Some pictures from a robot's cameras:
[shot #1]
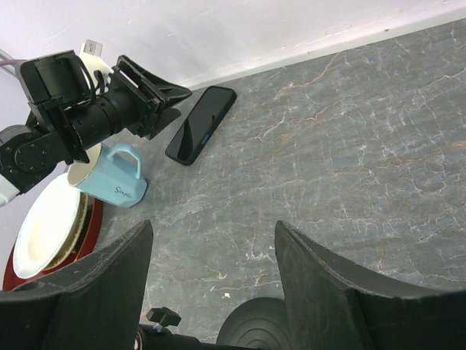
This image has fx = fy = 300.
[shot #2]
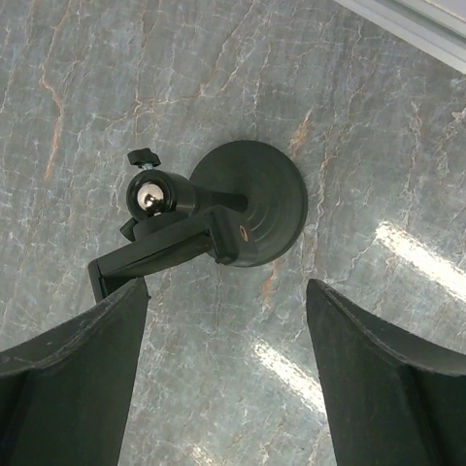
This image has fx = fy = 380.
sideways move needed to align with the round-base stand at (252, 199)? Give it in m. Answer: 0.022 m right
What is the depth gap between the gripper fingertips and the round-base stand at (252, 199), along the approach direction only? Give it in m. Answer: Approx. 0.155 m
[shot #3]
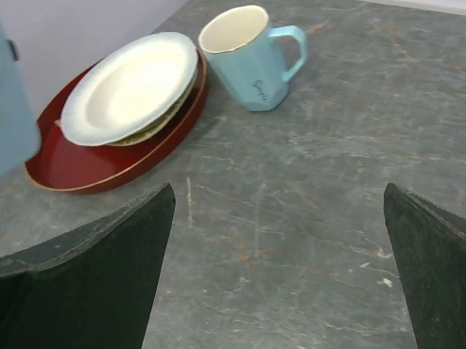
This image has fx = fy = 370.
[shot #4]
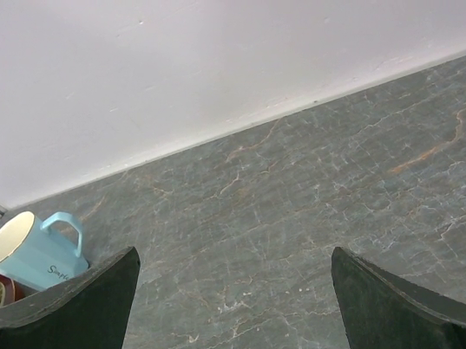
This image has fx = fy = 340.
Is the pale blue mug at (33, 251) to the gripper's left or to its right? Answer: Left
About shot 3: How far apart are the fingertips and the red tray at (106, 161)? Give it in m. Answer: Approx. 0.429 m
